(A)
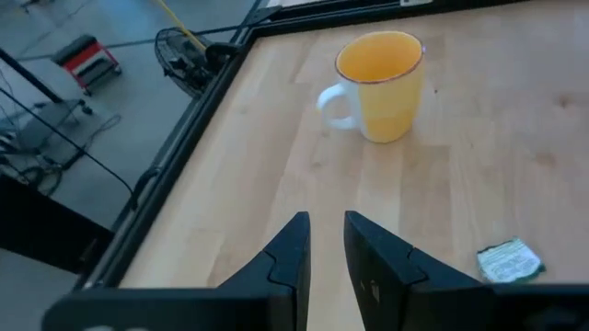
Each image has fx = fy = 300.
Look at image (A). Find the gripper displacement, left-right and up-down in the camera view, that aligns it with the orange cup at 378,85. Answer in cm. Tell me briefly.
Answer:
The offset is 6.5 centimetres right and 3.4 centimetres up.
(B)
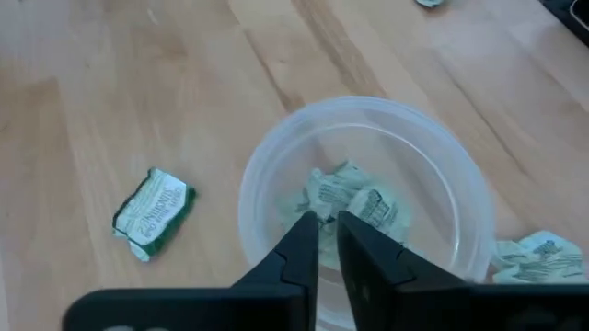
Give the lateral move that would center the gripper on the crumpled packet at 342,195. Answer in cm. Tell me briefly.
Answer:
Maybe 1.3 centimetres right.
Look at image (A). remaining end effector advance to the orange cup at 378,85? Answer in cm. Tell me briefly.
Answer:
The orange cup at 378,85: 19.0 centimetres.
